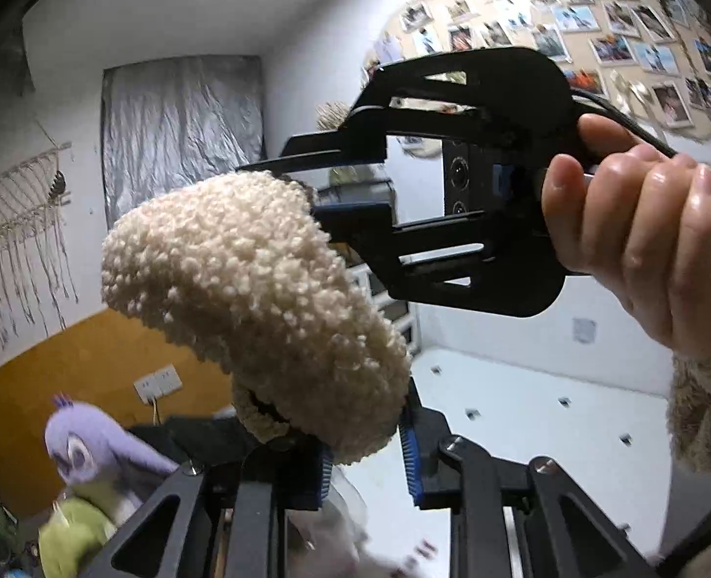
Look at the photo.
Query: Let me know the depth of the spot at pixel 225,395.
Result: Approx. 100.5 centimetres
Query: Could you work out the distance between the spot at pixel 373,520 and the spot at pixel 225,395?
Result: Approx. 83.0 centimetres
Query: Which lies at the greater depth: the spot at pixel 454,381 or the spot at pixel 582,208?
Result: The spot at pixel 454,381
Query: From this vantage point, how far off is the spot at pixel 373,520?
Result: Approx. 35.8 centimetres
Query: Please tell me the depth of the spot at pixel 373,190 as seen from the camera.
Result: Approx. 70.9 centimetres
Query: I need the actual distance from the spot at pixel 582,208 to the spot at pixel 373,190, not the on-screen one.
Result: Approx. 66.5 centimetres
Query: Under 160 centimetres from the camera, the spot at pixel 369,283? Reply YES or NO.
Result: YES
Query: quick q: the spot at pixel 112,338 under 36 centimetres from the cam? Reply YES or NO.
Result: NO
